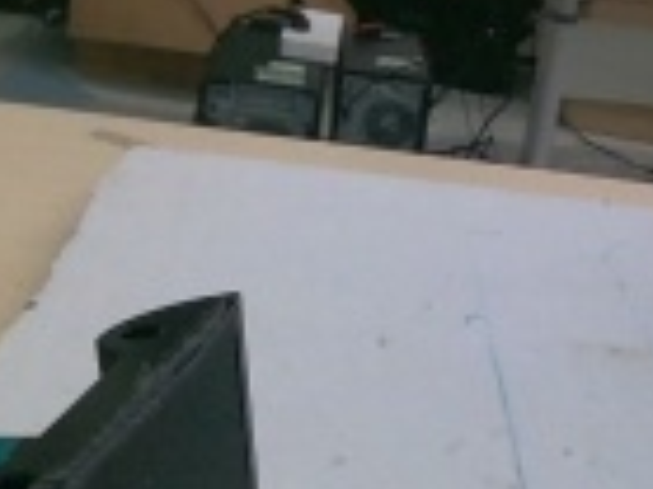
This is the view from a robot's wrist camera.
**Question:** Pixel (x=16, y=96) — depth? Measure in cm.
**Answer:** 249.1 centimetres

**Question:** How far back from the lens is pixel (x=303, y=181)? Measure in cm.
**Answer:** 41.6 centimetres

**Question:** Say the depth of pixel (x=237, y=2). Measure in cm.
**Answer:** 256.0 centimetres

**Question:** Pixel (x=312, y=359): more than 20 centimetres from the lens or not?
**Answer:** Yes

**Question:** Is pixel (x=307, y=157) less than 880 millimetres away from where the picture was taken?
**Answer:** Yes

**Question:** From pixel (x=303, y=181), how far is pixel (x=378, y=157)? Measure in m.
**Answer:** 0.063 metres

